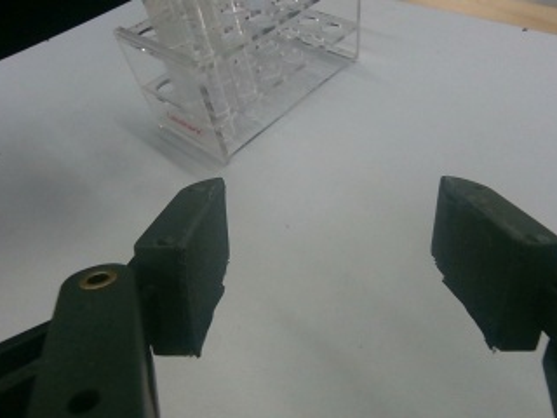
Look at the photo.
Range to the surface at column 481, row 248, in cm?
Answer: 8.1 centimetres
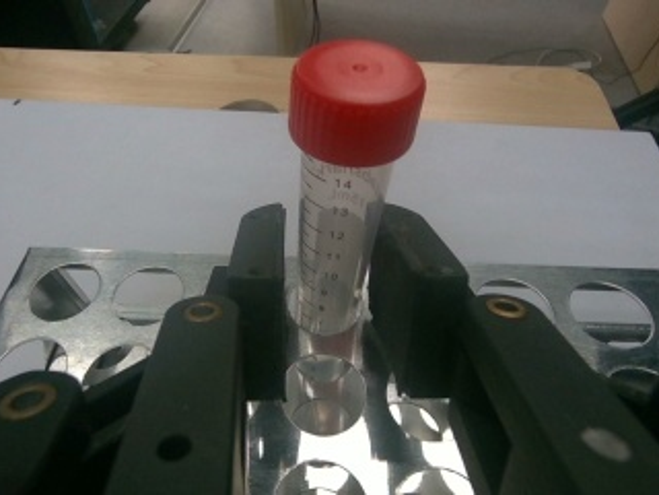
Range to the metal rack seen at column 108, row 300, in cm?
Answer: 11.2 centimetres
